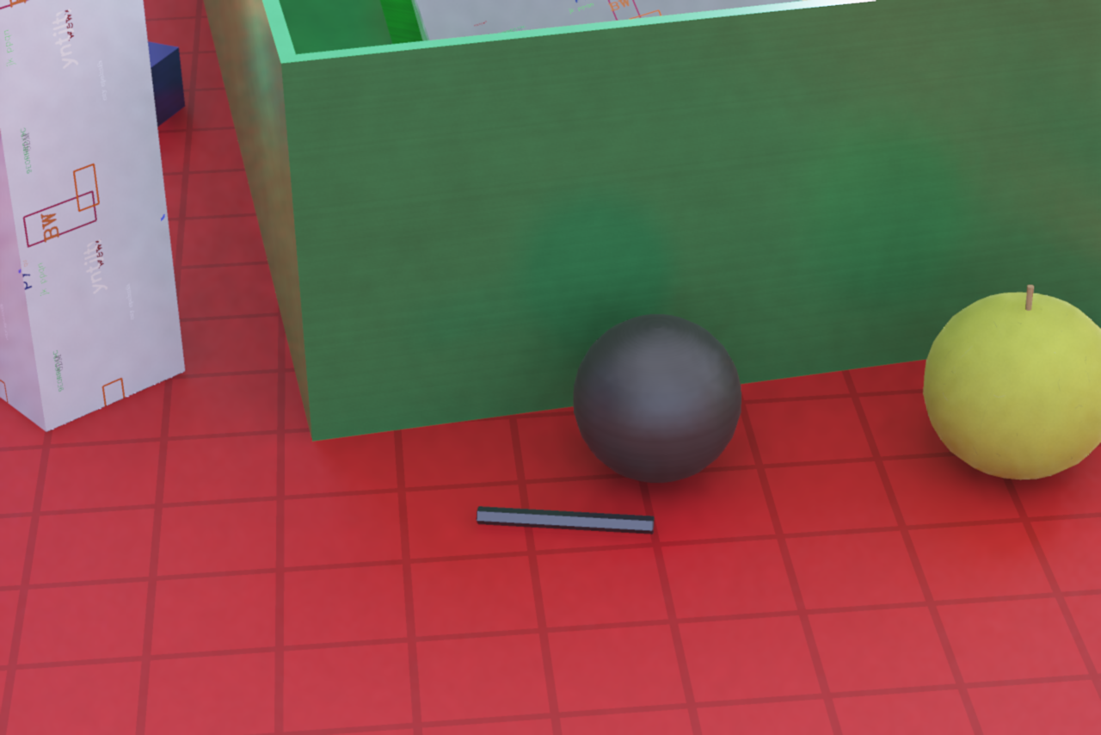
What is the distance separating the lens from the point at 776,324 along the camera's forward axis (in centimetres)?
101.6

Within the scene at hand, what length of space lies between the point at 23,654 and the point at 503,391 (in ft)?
0.762

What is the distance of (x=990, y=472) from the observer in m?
0.952

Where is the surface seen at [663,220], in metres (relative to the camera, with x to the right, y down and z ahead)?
(0.046, -0.059, 0.978)

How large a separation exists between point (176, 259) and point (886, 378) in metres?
0.337

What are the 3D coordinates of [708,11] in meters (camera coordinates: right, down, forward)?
(0.061, -0.138, 0.941)

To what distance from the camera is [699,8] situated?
96.3 centimetres

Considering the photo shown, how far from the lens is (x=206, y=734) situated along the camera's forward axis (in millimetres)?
841

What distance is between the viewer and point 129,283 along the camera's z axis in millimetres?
1004

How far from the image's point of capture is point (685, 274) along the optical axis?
0.994m

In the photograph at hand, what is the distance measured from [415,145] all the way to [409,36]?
159mm

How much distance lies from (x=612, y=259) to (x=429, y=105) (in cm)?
10.6

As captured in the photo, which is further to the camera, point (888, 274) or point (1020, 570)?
point (888, 274)

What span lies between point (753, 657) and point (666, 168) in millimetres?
208

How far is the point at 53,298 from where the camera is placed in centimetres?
98.0

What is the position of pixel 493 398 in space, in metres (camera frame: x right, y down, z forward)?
(-0.024, 0.013, 1.005)

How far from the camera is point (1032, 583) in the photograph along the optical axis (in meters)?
0.906

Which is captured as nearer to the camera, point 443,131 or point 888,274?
point 443,131

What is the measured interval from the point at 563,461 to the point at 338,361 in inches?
3.93

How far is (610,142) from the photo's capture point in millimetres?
954
